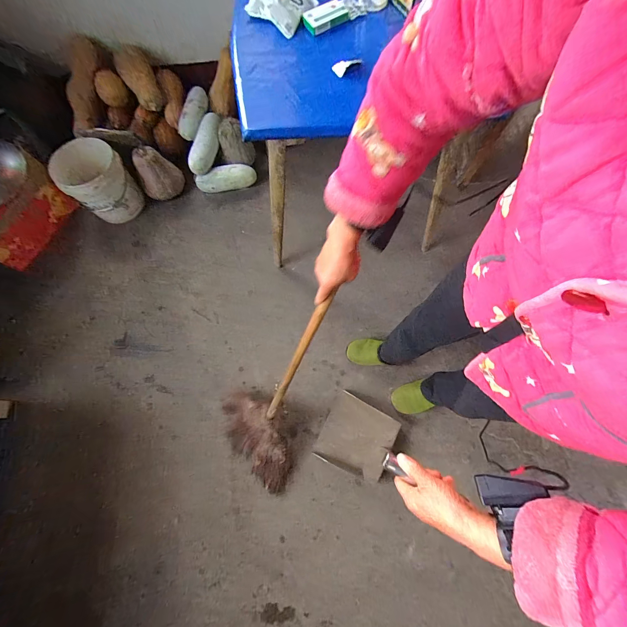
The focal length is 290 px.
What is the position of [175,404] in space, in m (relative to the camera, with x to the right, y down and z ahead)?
(-0.578, 0.380, 1.236)

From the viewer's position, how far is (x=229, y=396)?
47.53 inches

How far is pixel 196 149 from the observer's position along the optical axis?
1446 millimetres

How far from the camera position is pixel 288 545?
3.481 feet

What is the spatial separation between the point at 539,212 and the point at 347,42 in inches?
40.80

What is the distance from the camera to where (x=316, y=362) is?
1263mm

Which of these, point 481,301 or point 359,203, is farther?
point 481,301

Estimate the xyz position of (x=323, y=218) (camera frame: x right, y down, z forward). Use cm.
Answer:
(4.9, -45.4, 141.3)

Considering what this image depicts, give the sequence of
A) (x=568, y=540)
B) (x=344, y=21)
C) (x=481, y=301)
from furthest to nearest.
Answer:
(x=344, y=21), (x=481, y=301), (x=568, y=540)

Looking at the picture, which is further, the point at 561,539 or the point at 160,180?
the point at 160,180

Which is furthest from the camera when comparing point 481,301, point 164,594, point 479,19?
point 164,594

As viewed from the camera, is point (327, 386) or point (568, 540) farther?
point (327, 386)

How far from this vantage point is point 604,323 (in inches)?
7.58

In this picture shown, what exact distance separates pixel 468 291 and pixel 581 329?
12.99 inches

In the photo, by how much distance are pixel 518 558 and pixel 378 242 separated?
1.302 feet

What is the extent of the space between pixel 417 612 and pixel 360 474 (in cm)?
45.7

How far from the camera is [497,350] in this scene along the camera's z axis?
43.7cm

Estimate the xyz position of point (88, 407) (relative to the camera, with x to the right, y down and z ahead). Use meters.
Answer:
(-0.941, 0.392, 1.228)

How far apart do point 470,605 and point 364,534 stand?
15.16 inches

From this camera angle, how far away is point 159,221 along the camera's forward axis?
1.549 metres

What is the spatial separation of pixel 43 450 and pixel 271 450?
0.924 m

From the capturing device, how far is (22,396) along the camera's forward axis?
122.3 centimetres

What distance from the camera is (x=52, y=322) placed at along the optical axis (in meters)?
1.370
